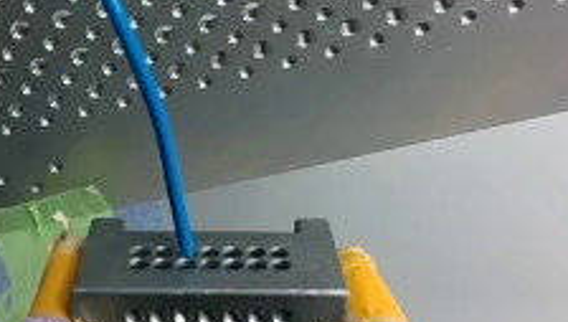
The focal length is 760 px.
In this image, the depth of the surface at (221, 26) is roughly 13 in.
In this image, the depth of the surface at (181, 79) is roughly 14 in.
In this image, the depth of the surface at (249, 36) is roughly 13 in.
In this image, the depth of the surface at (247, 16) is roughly 13 in.
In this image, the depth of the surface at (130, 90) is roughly 14 in.
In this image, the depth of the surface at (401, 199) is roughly 17 in.
